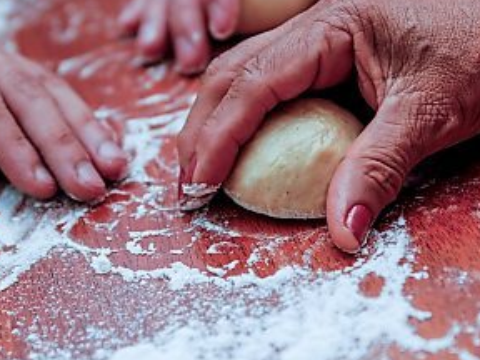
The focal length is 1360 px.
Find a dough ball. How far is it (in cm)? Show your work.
Pixel: (292, 159)
Edges: (247, 209), (340, 109)
Size in the image = √((340 - 247)² + (209 - 109)²) = 137 px
Actual size ≈ 6.0 cm
Depth = focal length × actual size / size in the image = 1360 × 6.0 / 137 = 59.6 cm
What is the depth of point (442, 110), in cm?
57.8
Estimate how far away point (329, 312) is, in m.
0.545
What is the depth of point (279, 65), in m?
0.590
